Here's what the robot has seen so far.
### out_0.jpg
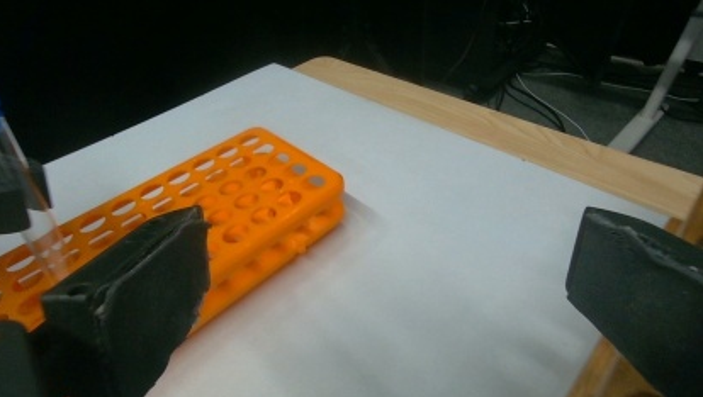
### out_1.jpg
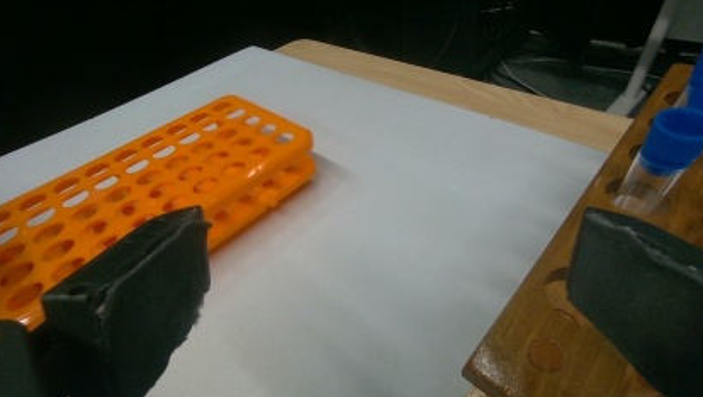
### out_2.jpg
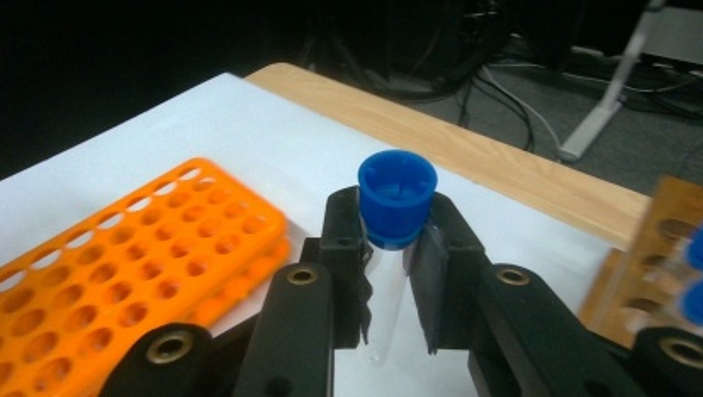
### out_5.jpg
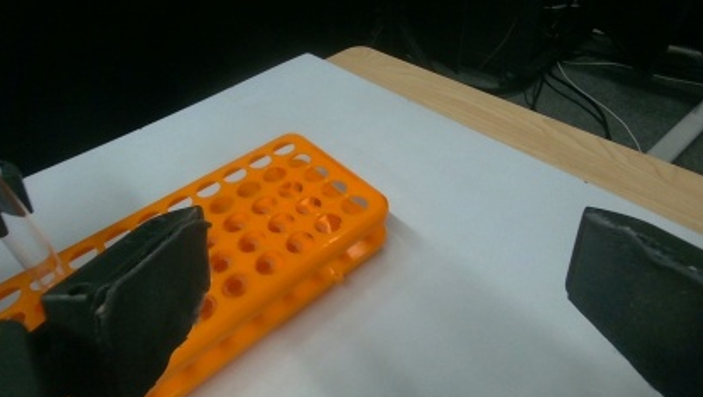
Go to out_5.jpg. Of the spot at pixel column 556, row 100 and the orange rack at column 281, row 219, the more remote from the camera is the spot at pixel column 556, row 100.
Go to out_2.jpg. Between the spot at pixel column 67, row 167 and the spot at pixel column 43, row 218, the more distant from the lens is the spot at pixel column 67, row 167.
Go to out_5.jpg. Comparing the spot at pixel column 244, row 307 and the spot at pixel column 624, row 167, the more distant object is the spot at pixel column 624, row 167.
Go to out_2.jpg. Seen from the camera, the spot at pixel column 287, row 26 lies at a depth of 143.6 centimeters.
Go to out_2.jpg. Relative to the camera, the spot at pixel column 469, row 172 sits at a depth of 38.3 centimeters.
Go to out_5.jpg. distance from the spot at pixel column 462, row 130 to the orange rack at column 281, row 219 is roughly 21.8 centimeters
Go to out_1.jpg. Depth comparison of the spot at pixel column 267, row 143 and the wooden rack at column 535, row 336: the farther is the spot at pixel column 267, row 143.
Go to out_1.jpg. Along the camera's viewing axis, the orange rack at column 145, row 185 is 25.5 centimeters out.
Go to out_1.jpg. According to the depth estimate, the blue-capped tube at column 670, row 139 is 11.8 centimeters from the camera.
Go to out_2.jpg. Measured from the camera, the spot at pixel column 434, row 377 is 22.5 centimeters away.
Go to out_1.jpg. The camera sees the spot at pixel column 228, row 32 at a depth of 117.1 centimeters.
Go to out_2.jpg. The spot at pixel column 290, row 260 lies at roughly 29.3 centimeters from the camera.
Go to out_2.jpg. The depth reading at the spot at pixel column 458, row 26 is 140.2 centimeters.
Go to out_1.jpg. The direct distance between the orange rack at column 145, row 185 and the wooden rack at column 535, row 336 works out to 25.1 centimeters.
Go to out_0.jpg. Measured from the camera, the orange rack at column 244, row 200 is 26.9 centimeters away.
